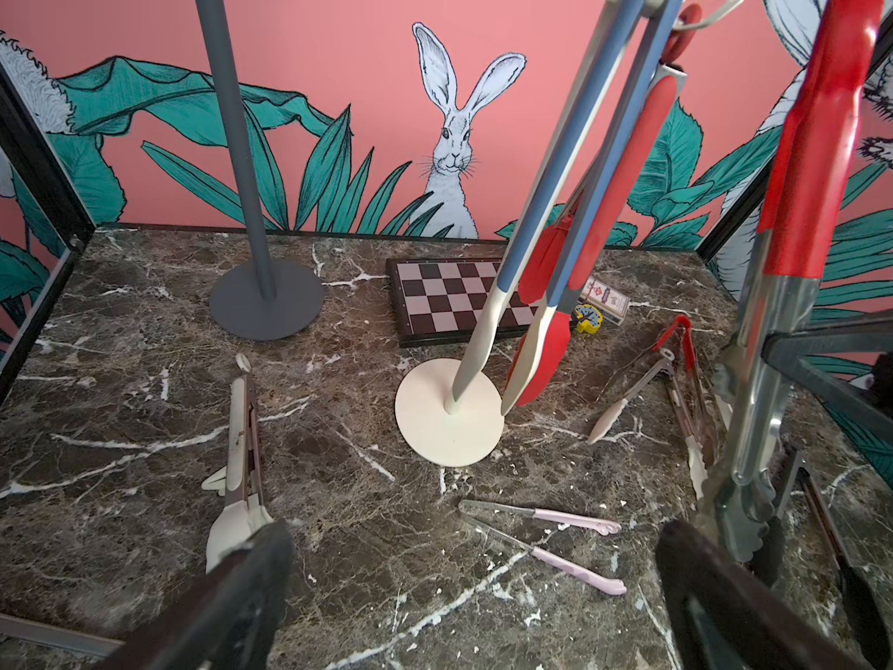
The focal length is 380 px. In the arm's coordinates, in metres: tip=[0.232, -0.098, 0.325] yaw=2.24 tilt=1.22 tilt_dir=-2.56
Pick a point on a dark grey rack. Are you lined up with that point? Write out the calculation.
Dark grey rack: at (243, 173)
Where the gripper would land if it went straight down: (379, 646)
Error right in the picture ≈ -0.199 m
Error up in the picture ≈ 0.330 m
Picture right, in the arm's axes = (cos(yaw), sin(yaw)) = (cos(2.24), sin(2.24)) = (-0.620, 0.784)
Picture up, in the arm's axes = (-sin(yaw), cos(yaw)) = (-0.784, -0.620)
Move = error right * picture right + error up * picture up = -0.199 * (-0.620, 0.784) + 0.330 * (-0.784, -0.620) = (-0.135, -0.361) m
Goal = tip + move = (0.232, -0.098) + (-0.135, -0.361) = (0.097, -0.459) m
Distance to move = sqrt((-0.135)^2 + (-0.361)^2) = 0.385 m
Lined up (within 0.02 m)? 0.385 >= 0.02, so no
